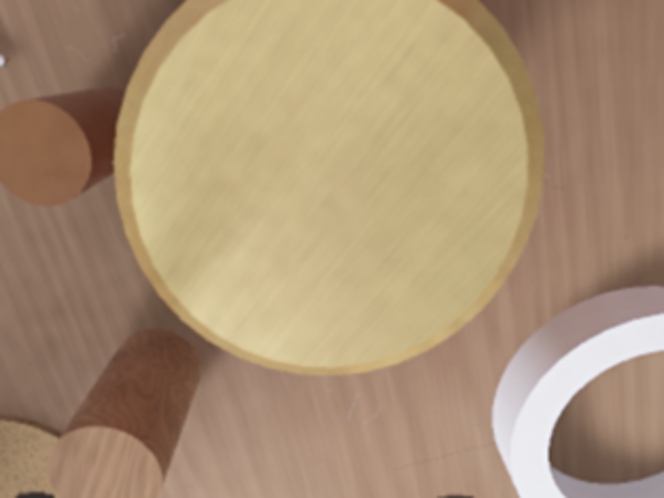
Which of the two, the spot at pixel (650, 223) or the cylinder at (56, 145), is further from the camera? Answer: The spot at pixel (650, 223).
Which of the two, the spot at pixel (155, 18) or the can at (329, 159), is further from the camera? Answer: The spot at pixel (155, 18).
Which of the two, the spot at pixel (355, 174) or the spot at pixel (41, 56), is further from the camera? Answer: The spot at pixel (41, 56).
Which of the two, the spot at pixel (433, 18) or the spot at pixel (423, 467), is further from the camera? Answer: The spot at pixel (423, 467).
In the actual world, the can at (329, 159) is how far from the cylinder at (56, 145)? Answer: 3.4 in.
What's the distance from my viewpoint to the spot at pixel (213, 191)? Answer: 4.0 in.
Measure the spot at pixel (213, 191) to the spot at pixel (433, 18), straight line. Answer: 1.7 in.
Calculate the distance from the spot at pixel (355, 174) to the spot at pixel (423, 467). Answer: 7.3 in.
